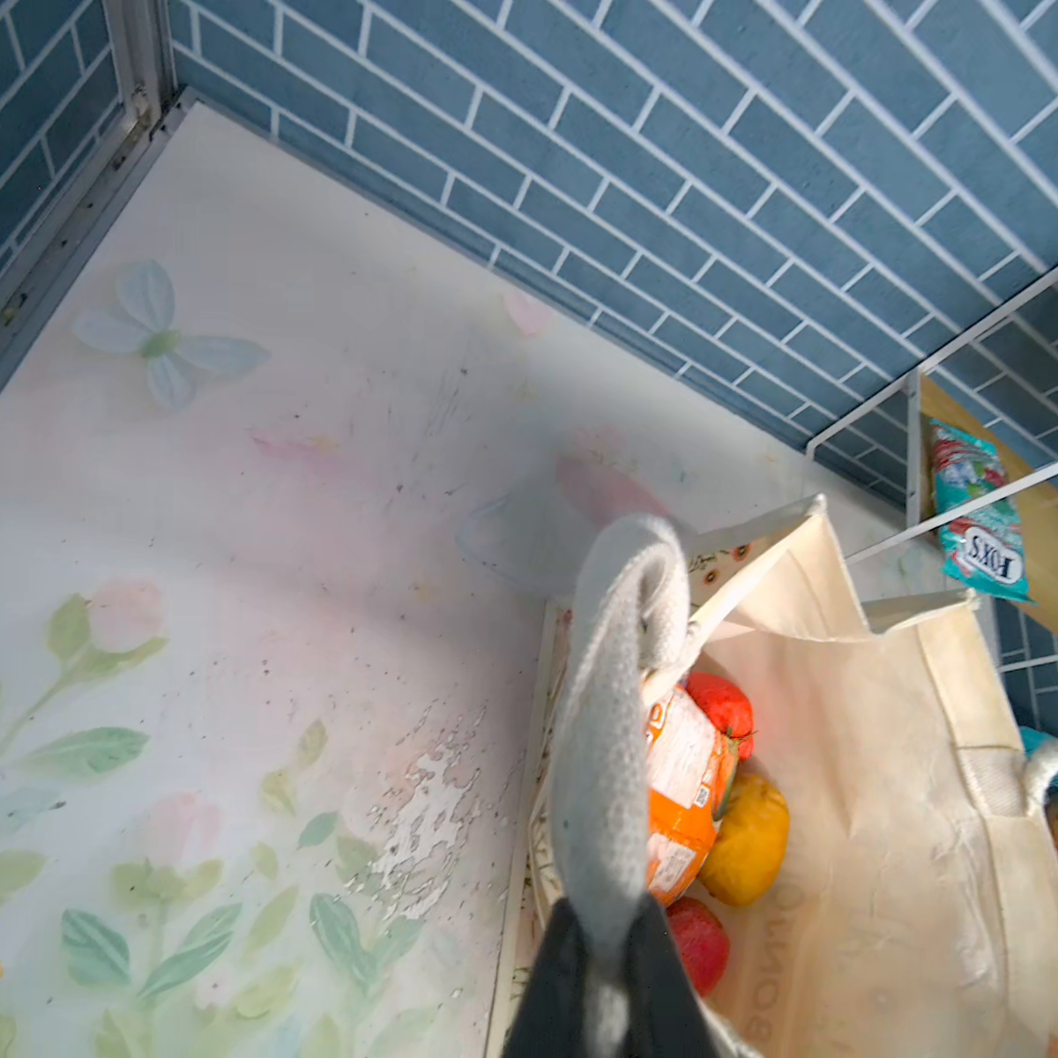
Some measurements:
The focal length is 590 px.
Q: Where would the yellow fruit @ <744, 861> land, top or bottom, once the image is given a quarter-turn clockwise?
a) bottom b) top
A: a
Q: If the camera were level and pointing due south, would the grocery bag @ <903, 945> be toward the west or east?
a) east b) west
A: b
